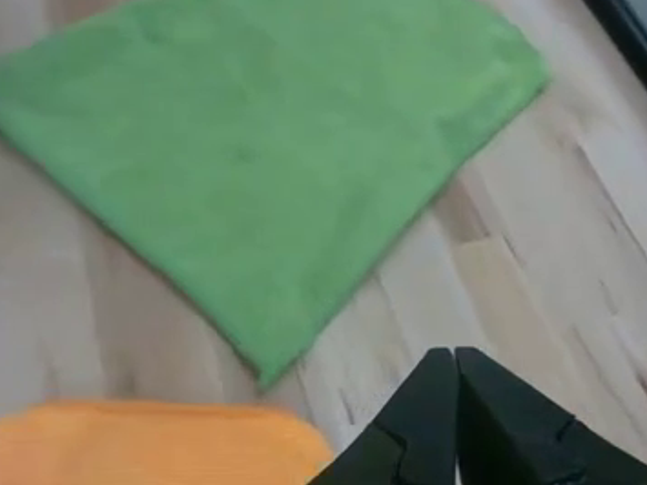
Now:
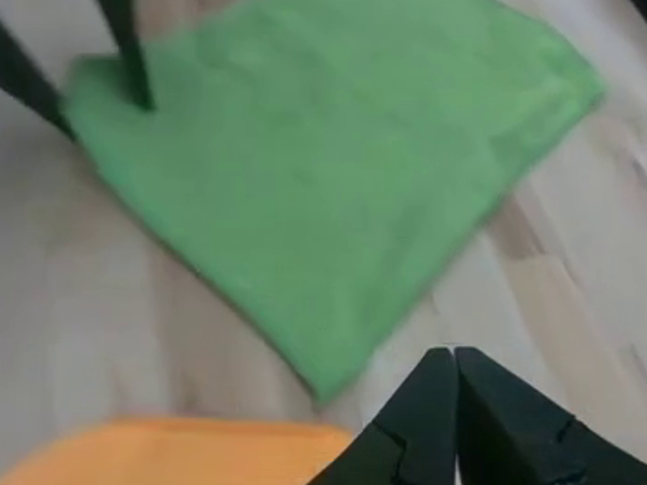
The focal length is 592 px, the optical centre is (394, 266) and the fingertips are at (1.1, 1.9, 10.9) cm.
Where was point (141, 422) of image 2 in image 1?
[74, 406]
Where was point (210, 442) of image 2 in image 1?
[149, 425]
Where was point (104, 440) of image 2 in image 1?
[34, 426]
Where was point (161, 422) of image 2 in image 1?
[96, 406]
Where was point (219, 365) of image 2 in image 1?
[159, 348]
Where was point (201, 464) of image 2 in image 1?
[140, 448]
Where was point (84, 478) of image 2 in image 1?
[17, 467]
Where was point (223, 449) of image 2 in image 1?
[163, 432]
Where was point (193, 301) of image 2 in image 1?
[130, 282]
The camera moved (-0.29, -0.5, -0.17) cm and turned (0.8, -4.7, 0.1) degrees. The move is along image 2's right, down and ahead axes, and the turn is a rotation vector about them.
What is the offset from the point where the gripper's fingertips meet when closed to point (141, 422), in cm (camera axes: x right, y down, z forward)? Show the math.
Same point in image 1: (74, 406)
Lens distortion: small
Without the rotation = (74, 406) rotated by (-0.8, 4.7, -0.1) degrees = (134, 410)
Parallax in y = 410 - 422 = -12 px
Pixels from centre = 410 - 266 = 144 px
Depth = (focal length × move down - pixels from centre × move ahead) / parallax = (592 × (-0.5) - 144 × (-0.17)) / (-12) = (-296 - (-24.48)) / (-12) = -271.52 / (-12) = 22.6 cm
Right of the camera = (x - centre x) × depth / focal length = (141 - 394) × 22.6 / 592 = -9.7 cm
Down from the camera = (y - centre y) × depth / focal length = (422 - 266) × 22.6 / 592 = 6.0 cm
Offset = (right, down, depth) - fingertips = (-9.7, 6.0, 22.6) - (1.1, 1.9, 10.9) = (-10.8, 4.1, 11.7) cm
If I closed now, would that point be between the fingertips? no
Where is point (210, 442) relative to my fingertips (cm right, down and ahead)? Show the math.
Same point in image 1: (149, 425)
Lens distortion: small, but there's too little parallax to triangulate reliably
Estimated depth ≈ 23.0 cm
Right of the camera = (x - centre x) × depth / focal length = (210 - 394) × 23.0 / 592 = -7.1 cm
Down from the camera = (y - centre y) × depth / focal length = (442 - 266) × 23.0 / 592 = 6.8 cm
Offset = (right, down, depth) - fingertips = (-7.1, 6.8, 23.0) - (1.1, 1.9, 10.9) = (-8.2, 4.9, 12.1) cm
If I closed now, would that point be between the fingertips? no
